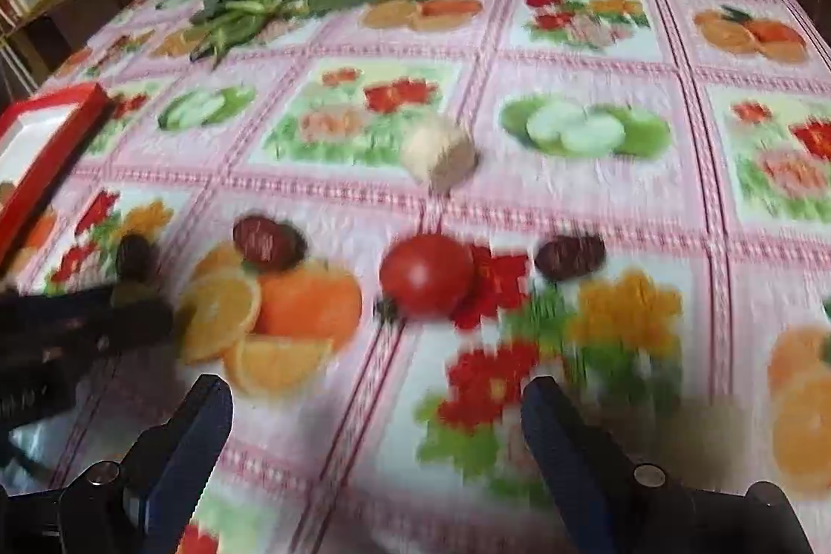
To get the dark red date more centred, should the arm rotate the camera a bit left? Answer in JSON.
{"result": "no"}

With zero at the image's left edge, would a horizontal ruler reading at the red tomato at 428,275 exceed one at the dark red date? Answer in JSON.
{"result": "no"}

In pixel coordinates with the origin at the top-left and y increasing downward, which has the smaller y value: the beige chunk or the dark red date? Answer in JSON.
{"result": "the beige chunk"}

